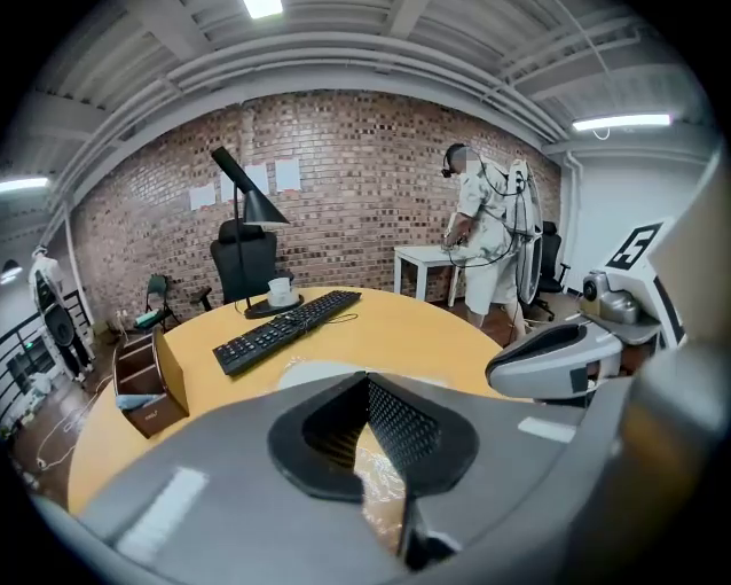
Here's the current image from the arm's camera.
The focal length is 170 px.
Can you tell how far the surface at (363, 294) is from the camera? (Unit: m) 0.65m
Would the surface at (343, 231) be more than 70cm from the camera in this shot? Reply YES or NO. YES
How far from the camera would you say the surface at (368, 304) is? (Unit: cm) 57cm
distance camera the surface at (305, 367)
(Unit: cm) 28cm
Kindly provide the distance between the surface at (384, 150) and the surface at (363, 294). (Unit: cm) 155cm
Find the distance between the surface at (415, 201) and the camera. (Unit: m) 1.60m
